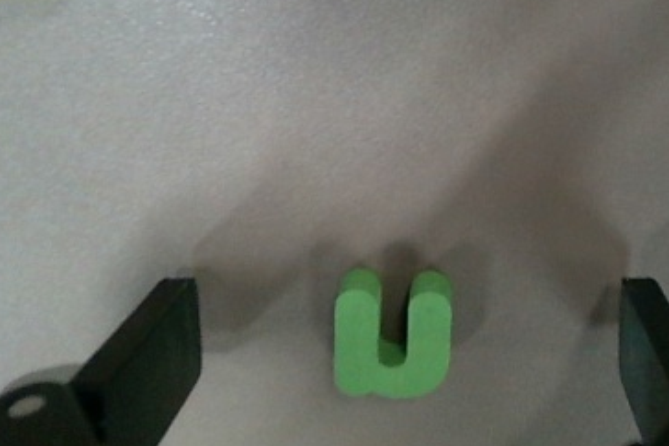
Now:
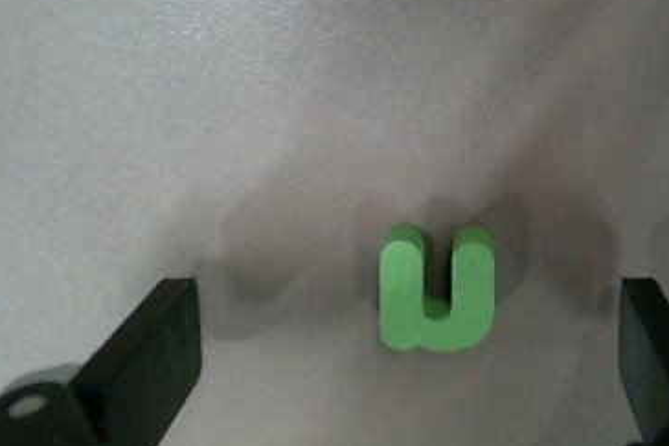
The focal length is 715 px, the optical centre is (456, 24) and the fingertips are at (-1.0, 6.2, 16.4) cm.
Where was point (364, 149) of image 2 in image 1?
[323, 193]
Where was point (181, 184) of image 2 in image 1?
[132, 223]
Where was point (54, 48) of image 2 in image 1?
out of view
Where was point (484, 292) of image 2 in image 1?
[439, 341]
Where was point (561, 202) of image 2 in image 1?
[525, 238]
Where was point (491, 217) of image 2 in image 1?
[449, 263]
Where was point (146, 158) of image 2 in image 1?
[96, 197]
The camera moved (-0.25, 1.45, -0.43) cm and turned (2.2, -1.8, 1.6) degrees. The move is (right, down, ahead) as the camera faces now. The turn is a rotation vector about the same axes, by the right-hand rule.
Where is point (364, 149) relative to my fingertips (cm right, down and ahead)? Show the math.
Match in image 1: (323, 193)
Lens distortion: small
Corrected for the turn = (323, 193) rotated by (-2.2, 1.8, -1.6) degrees = (350, 225)
Parallax in y = 225 - 149 = 76 px
Pixels from centre = 225 - 24 = 201 px
Depth = (focal length * move down - pixels from centre * move ahead) / parallax = (715 * 1.45 - 201 * (-0.43)) / 76 = (1036.75 - (-86.43)) / 76 = 1123.18 / 76 = 14.8 cm
Right of the camera = (x - centre x) * depth / focal length = (364 - 456) * 14.8 / 715 = -1.9 cm
Down from the camera = (y - centre y) * depth / focal length = (149 - 24) * 14.8 / 715 = 2.6 cm
Offset = (right, down, depth) - fingertips = (-1.9, 2.6, 14.8) - (-1.0, 6.2, 16.4) = (-0.9, -3.6, -1.6) cm
Would the fingertips close on that exact spot? no
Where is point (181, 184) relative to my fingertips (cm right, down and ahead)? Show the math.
Match in image 1: (132, 223)
Lens distortion: small
Corrected for the turn = (132, 223) rotated by (-2.2, 1.8, -1.6) degrees = (161, 259)
Parallax in y = 259 - 184 = 75 px
Pixels from centre = 259 - 24 = 235 px
Depth = (focal length * move down - pixels from centre * move ahead) / parallax = (715 * 1.45 - 235 * (-0.43)) / 75 = (1036.75 - (-101.05)) / 75 = 1137.8 / 75 = 15.2 cm
Right of the camera = (x - centre x) * depth / focal length = (181 - 456) * 15.2 / 715 = -5.8 cm
Down from the camera = (y - centre y) * depth / focal length = (184 - 24) * 15.2 / 715 = 3.4 cm
Offset = (right, down, depth) - fingertips = (-5.8, 3.4, 15.2) - (-1.0, 6.2, 16.4) = (-4.8, -2.8, -1.2) cm
Would the fingertips close on that exact spot? no
